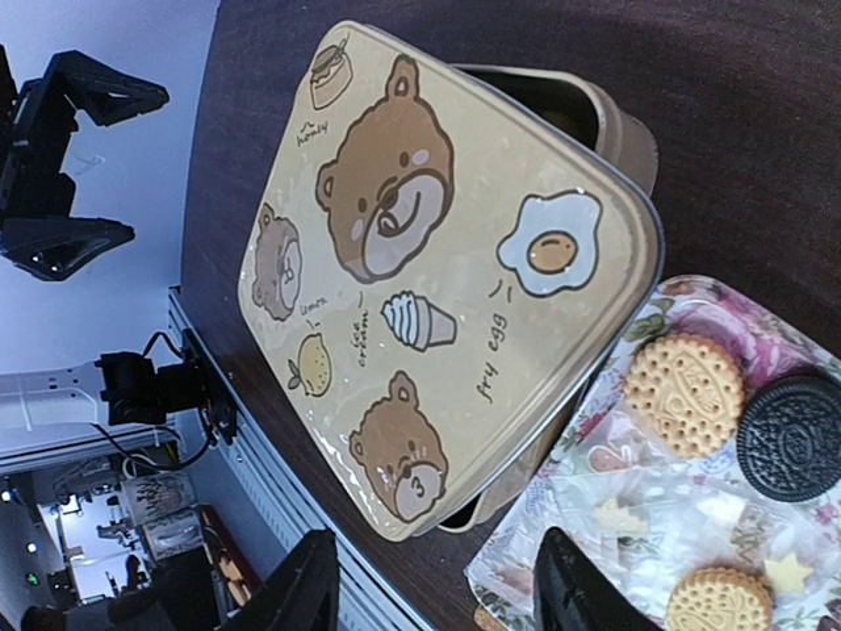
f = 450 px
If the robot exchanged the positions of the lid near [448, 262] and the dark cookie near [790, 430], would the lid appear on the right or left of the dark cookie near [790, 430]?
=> Right
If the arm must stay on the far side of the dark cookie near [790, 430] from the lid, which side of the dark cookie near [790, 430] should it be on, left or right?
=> Right
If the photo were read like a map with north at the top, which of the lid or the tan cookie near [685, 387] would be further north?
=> The lid
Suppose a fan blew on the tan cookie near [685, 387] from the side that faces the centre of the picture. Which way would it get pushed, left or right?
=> Right
